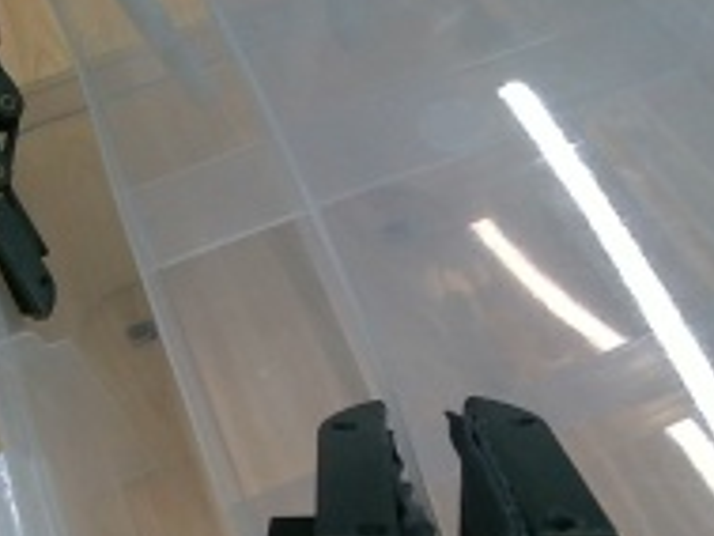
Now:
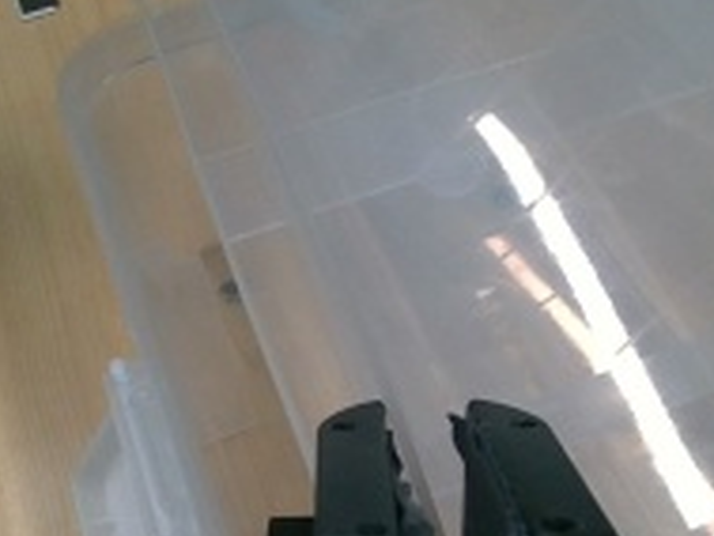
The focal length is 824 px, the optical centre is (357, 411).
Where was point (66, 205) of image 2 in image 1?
out of view
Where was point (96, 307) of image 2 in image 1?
hidden
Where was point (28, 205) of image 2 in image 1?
out of view
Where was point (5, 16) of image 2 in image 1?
out of view
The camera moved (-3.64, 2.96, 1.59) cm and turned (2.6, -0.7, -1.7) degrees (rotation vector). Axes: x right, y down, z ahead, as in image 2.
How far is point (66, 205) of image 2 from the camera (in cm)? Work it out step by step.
Same point in image 1: out of view, so can't triangulate
Estimated depth ~ 37.6 cm
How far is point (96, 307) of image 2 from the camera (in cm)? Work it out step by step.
Same point in image 1: hidden, so can't triangulate
Estimated depth ~ 34.3 cm
